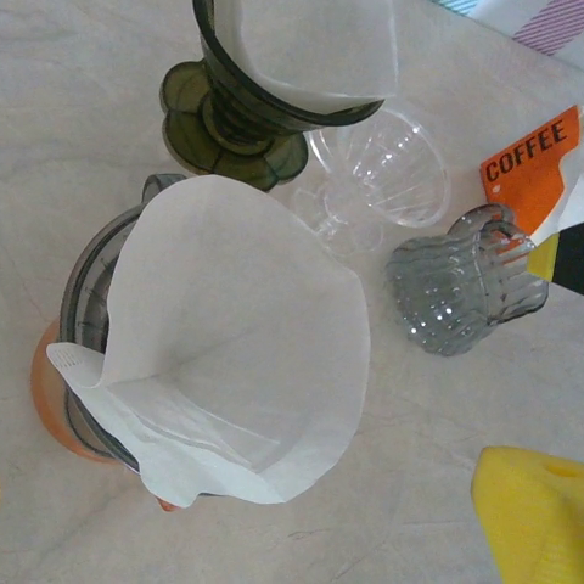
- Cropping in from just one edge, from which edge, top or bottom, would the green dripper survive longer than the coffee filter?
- bottom
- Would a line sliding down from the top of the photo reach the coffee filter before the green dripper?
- no
